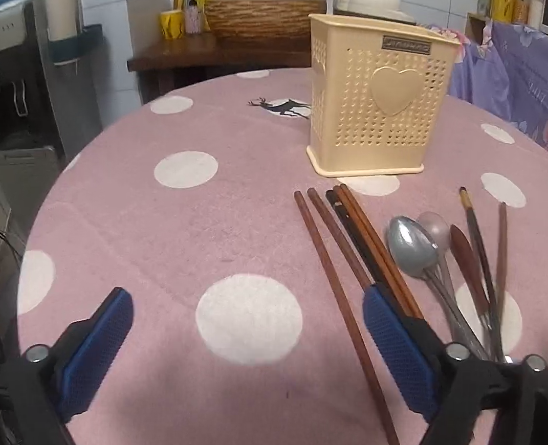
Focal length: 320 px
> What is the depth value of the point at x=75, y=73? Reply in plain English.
Looking through the camera, the point at x=75, y=73 is about 64.1 cm away.
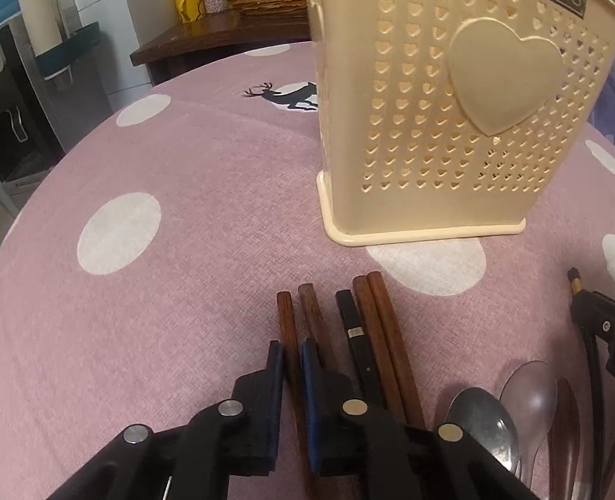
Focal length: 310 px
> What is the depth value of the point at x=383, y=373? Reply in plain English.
Looking through the camera, the point at x=383, y=373 is about 11.4 cm away.
